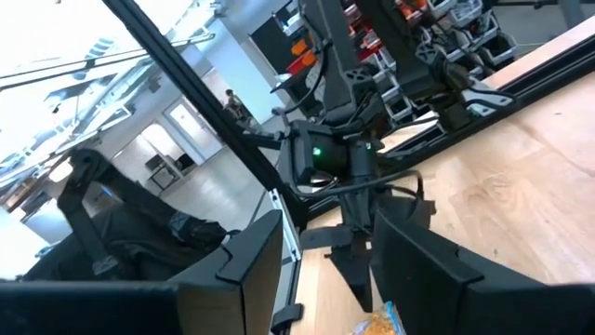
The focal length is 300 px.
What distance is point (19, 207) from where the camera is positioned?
427.7cm

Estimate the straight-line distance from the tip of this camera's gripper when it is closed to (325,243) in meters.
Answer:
0.223

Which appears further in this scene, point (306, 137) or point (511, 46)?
point (511, 46)

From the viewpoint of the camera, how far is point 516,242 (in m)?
0.326

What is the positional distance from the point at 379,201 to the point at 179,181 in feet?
16.769

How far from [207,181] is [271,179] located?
15.429 feet

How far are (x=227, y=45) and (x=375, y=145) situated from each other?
16.963 feet

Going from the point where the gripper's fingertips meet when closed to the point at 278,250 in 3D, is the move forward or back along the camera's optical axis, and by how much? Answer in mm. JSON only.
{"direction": "back", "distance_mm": 17}

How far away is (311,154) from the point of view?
34.3 cm

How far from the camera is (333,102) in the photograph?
1.303ft

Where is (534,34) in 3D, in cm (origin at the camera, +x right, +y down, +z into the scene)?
(199.1, -113.9, 251.8)

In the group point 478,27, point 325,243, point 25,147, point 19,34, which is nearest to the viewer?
point 325,243

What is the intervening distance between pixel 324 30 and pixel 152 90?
5.095m

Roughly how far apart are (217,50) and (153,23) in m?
4.913

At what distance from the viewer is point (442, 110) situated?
0.535m

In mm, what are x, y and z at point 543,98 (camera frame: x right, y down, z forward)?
(398, -116, 484)

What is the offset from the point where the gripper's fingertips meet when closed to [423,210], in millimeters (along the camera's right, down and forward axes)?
(129, 27, 226)

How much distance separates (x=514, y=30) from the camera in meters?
2.847

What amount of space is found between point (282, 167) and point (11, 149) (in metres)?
5.290

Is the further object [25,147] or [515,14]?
[25,147]

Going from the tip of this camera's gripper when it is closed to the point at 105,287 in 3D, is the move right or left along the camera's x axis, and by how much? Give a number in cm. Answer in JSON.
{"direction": "left", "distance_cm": 3.3}

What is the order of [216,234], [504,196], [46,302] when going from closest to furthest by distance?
[46,302]
[504,196]
[216,234]

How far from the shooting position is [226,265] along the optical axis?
2.55 inches

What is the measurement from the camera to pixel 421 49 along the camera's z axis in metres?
0.492

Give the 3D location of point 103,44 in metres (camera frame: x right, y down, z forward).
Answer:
(-2.380, -1.527, 3.627)

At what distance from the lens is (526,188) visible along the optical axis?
37.2 centimetres
